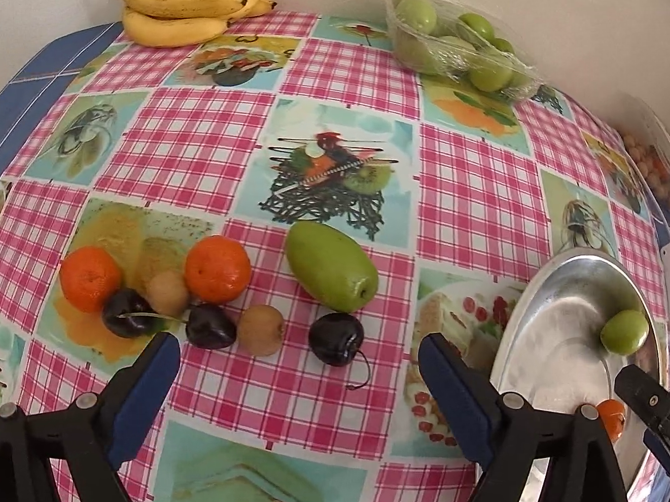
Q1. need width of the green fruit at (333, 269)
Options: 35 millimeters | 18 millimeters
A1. 35 millimeters

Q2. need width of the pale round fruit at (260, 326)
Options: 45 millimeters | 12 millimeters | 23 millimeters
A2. 23 millimeters

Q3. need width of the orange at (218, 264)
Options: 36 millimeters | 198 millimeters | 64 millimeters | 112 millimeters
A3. 36 millimeters

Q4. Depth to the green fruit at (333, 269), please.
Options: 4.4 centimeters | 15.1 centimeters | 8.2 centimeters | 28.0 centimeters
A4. 15.1 centimeters

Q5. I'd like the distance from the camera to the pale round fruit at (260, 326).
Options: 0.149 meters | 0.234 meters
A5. 0.149 meters

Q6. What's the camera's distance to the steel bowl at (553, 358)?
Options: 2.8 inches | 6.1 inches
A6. 6.1 inches

